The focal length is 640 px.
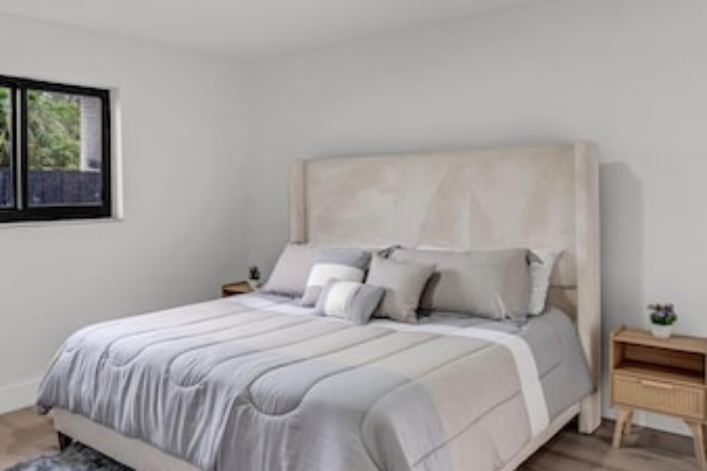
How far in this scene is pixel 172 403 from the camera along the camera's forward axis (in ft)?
8.24

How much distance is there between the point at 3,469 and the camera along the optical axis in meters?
2.87

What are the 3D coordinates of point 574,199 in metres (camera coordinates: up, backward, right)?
(0.21, -3.65, 1.15)

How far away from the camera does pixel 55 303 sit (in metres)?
3.86

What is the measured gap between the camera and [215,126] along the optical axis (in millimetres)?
4935

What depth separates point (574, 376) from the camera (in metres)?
3.46

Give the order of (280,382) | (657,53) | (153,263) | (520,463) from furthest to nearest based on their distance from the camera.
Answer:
(153,263)
(657,53)
(520,463)
(280,382)

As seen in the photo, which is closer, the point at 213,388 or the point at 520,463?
the point at 213,388

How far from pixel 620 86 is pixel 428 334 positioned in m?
1.78

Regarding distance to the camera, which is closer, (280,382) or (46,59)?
(280,382)

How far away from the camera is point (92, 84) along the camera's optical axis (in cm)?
401

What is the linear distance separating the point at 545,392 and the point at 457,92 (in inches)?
77.0

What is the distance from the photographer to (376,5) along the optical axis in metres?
3.71

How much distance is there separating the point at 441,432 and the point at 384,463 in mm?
319

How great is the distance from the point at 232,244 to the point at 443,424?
10.4 ft

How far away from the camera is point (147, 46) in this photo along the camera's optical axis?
14.2ft

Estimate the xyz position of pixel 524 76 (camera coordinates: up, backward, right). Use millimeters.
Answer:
(956, -3967, 985)

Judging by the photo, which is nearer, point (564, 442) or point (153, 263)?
point (564, 442)

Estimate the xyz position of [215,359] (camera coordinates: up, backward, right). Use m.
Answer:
(-0.49, -2.55, -0.56)

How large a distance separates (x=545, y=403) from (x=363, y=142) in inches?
86.7

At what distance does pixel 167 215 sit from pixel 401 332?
2236 millimetres

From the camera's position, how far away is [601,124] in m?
3.77

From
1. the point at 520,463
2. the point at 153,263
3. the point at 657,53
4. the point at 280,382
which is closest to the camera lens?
the point at 280,382
